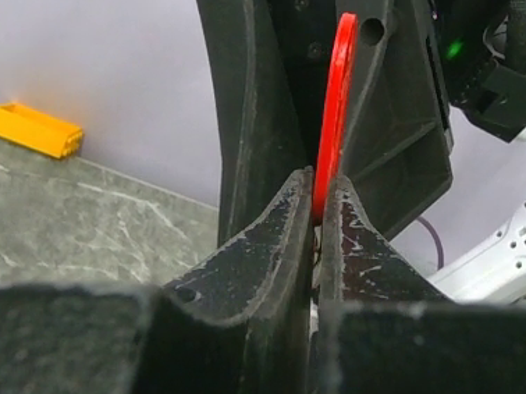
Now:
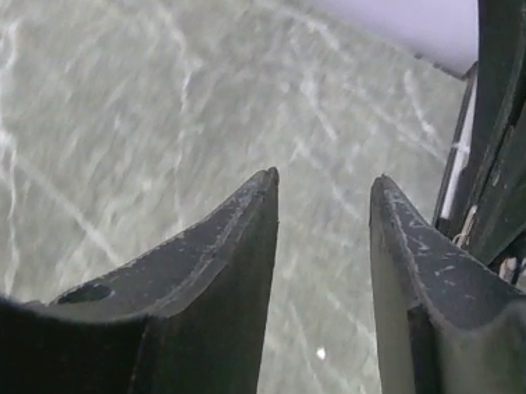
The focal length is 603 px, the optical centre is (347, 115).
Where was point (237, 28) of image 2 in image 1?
[58, 217]
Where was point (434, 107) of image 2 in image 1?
hidden
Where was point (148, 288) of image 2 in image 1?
on the gripper
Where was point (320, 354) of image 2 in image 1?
out of view
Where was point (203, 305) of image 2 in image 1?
on the gripper
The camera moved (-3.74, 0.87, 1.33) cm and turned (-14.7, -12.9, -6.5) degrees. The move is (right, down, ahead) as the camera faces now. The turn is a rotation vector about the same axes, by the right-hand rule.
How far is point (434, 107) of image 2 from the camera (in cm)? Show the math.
Same point in image 1: hidden, so can't triangulate
Estimated depth ≈ 79.5 cm
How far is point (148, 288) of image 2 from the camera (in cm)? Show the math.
Same point in image 1: it moves with the camera, so can't triangulate
Estimated depth ≈ 7.8 cm
